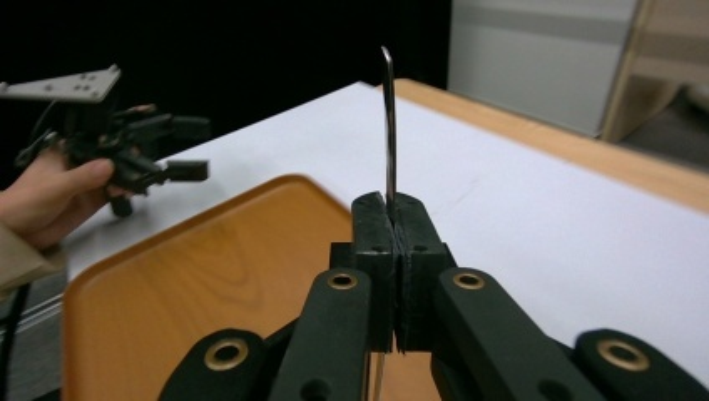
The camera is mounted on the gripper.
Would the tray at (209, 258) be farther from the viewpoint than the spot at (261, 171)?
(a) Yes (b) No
b
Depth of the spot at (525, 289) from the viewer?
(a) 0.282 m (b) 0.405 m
a
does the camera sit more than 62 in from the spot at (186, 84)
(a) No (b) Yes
a
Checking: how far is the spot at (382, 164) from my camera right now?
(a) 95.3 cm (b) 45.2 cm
b
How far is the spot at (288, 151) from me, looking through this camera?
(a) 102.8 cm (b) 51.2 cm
b
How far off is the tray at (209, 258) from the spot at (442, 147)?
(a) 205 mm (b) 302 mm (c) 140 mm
b
